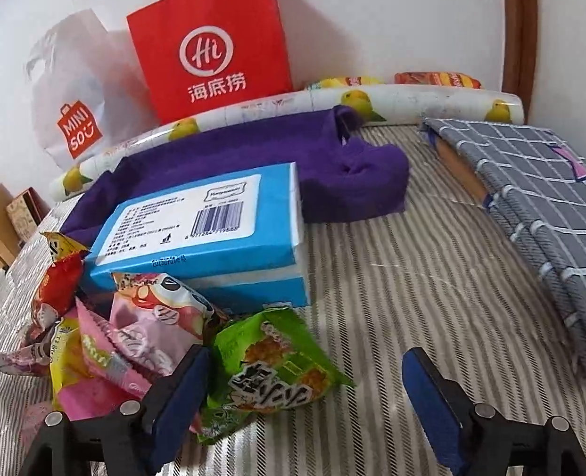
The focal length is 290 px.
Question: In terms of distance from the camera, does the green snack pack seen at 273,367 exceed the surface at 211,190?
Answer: no

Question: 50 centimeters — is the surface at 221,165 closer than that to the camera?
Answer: yes

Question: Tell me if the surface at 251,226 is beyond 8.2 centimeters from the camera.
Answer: yes

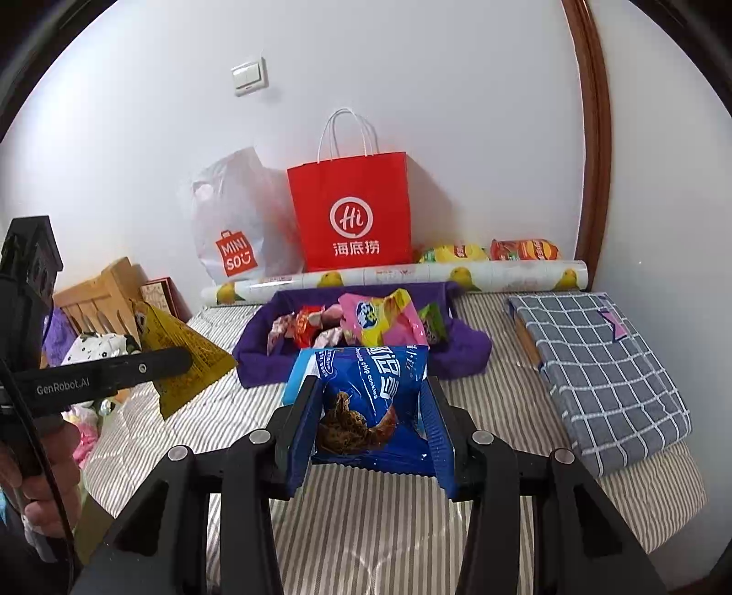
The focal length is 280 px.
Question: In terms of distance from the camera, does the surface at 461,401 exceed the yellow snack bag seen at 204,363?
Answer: yes

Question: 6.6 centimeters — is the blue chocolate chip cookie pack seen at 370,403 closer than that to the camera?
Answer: no

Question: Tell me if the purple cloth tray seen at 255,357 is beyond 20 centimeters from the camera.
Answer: yes

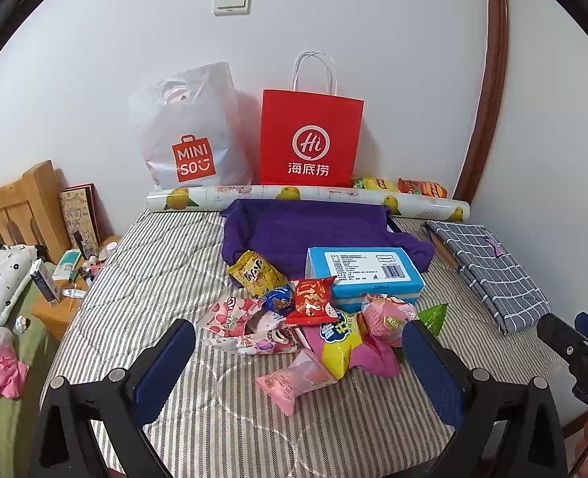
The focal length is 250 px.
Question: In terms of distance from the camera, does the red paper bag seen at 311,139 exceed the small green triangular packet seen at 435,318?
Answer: yes

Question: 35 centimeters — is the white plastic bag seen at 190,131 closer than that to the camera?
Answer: no

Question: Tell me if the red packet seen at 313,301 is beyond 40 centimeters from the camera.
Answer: no

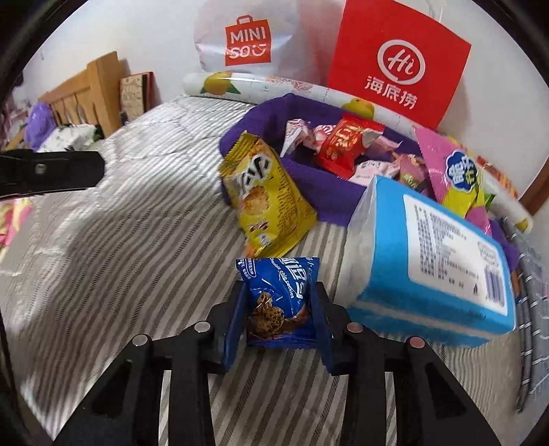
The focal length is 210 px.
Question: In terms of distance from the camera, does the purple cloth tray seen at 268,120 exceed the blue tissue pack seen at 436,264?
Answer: yes

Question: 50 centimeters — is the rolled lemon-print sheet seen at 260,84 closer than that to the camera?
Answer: yes

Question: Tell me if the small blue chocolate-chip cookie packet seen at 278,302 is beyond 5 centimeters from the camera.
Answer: yes

